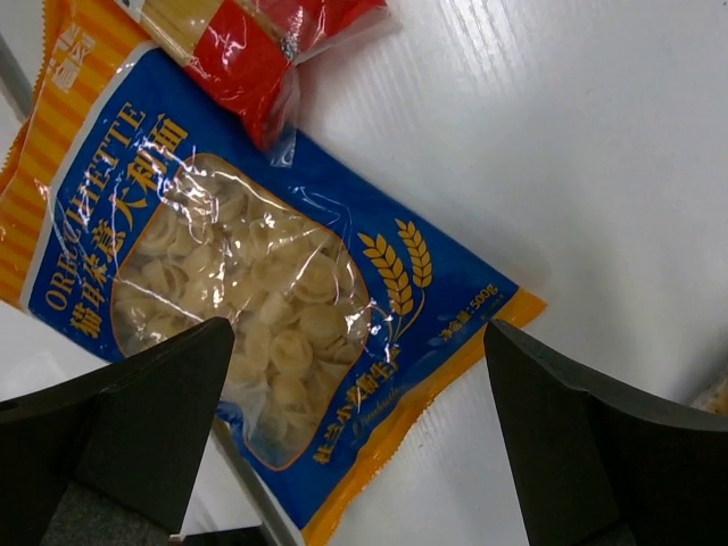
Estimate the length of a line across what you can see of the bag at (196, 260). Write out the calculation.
Physical span ≈ 24.2 cm
Opposite edges: (19, 136), (417, 416)
Apparent span = √((417 − 19)² + (416 − 136)²) = 487 px
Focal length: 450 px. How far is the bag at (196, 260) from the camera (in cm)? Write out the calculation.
Depth = focal length × physical span / apparent span = 450 × 24.2 / 487 = 22.4 cm
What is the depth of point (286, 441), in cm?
23.3
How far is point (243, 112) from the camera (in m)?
0.19
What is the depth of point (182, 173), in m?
0.20
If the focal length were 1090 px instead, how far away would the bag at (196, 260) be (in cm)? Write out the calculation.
Depth = focal length × physical span / apparent span = 1090 × 24.2 / 487 = 54.2 cm
